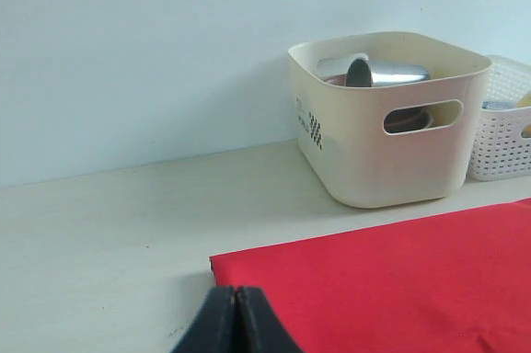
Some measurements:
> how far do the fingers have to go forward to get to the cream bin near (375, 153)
13.8 in.
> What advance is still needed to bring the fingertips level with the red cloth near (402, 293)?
8.9 in.
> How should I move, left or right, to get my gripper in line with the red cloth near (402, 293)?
Right.
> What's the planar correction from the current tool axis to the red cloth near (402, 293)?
Right 5.4 in; down 5.3 in.
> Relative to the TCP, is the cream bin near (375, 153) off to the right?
Yes.
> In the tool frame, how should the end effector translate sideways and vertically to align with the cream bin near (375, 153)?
Right 5.6 in; down 1.9 in.
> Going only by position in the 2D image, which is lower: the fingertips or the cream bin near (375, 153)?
The fingertips.
